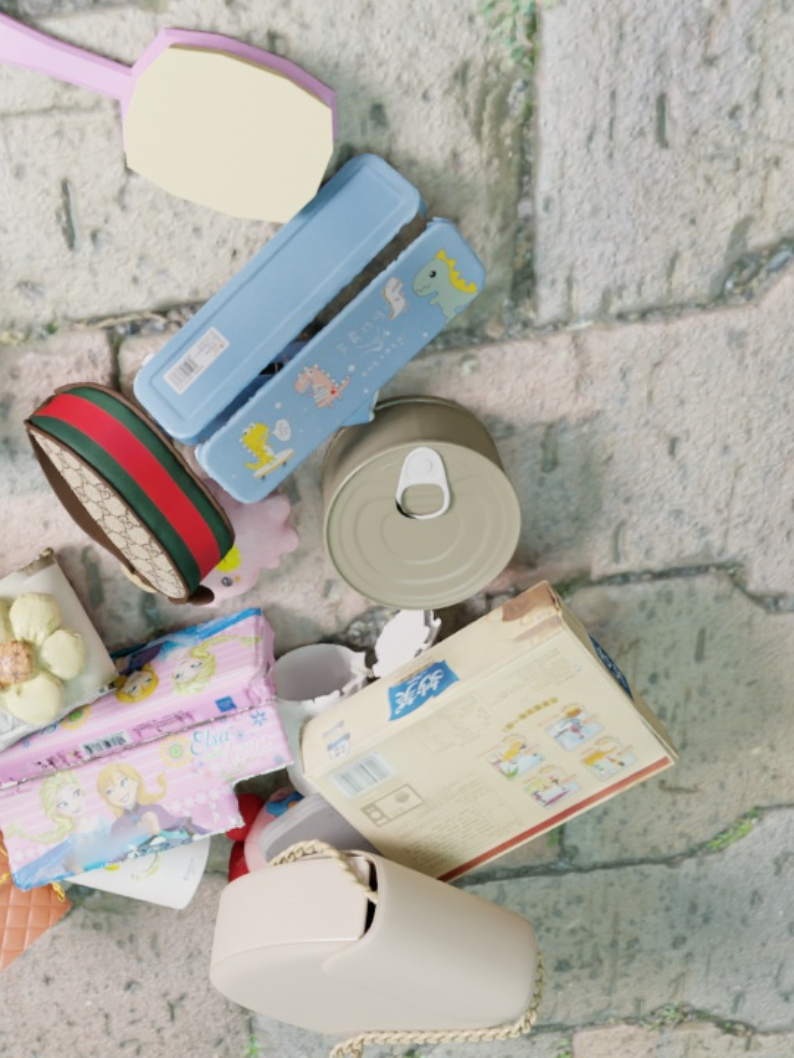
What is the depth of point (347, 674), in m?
0.946
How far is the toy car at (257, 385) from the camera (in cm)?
86.8
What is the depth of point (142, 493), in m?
0.848
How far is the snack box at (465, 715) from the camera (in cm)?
92.6
